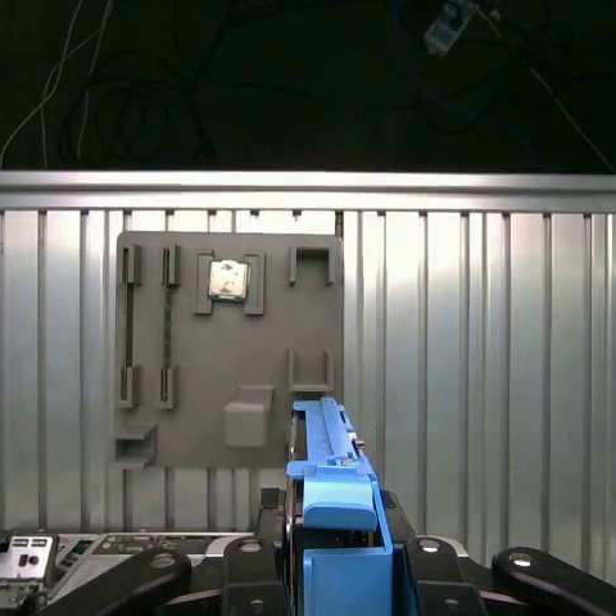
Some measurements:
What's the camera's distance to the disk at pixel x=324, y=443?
about 16.8 centimetres
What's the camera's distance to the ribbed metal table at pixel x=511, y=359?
about 48.3 centimetres
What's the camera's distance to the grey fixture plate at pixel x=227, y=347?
about 46.6 centimetres
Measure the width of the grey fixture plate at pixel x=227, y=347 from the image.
about 20.5 centimetres
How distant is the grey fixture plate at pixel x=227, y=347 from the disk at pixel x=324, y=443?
about 30.7 centimetres
